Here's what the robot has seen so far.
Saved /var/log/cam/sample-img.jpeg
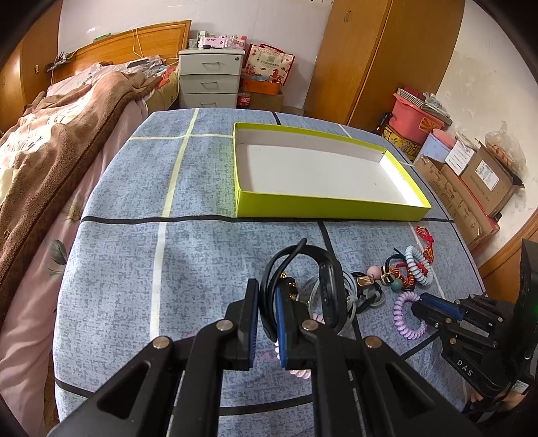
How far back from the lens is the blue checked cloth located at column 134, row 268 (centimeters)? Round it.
Estimated at 14 centimeters.
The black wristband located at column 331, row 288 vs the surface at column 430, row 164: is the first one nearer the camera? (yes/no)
Yes
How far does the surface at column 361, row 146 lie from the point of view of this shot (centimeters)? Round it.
I'd estimate 31 centimeters.
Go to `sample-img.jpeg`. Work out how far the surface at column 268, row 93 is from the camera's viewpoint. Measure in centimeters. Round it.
It's about 133 centimeters away.
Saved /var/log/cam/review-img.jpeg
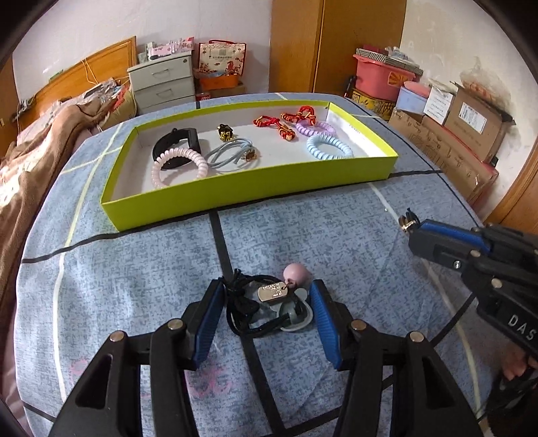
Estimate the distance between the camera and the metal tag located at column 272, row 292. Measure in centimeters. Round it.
11 centimeters.
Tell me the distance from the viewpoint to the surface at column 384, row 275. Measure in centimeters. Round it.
I'd estimate 13 centimeters.
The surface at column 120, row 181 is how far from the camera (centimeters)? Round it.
Depth: 16 centimeters.
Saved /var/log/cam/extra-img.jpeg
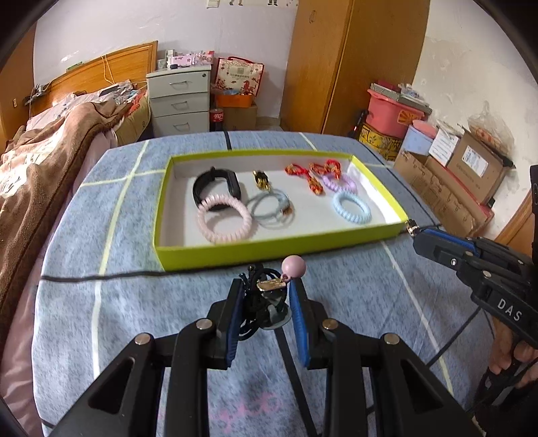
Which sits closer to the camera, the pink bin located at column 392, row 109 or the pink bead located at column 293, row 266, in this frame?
The pink bead is nearer.
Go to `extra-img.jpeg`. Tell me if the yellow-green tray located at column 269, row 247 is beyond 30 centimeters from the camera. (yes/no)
No
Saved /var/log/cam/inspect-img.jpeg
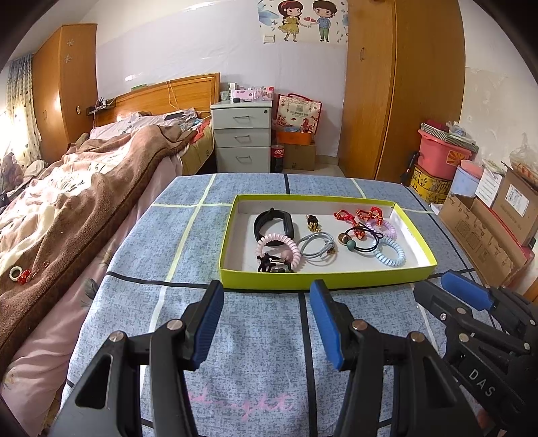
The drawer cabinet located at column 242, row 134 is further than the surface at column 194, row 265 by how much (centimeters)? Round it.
The drawer cabinet located at column 242, row 134 sits 100 centimeters further back.
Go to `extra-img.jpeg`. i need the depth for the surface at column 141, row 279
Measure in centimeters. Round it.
The depth is 16 centimeters.
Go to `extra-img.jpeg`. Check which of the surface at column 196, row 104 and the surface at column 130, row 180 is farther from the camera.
The surface at column 196, row 104, by depth.
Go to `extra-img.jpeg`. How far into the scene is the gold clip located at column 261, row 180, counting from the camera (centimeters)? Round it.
The depth is 25 centimeters.
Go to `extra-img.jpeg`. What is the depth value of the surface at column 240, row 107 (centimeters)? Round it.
Close to 135 centimeters.
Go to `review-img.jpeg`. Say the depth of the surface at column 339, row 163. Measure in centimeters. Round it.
I'd estimate 16 centimeters.
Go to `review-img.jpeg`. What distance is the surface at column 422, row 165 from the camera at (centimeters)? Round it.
The surface at column 422, row 165 sits about 23 centimeters away.
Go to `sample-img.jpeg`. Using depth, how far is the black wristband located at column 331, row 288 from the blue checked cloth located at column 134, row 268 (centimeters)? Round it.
I get 15 centimeters.
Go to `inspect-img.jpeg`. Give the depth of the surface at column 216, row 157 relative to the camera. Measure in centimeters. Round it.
Roughly 136 centimeters.
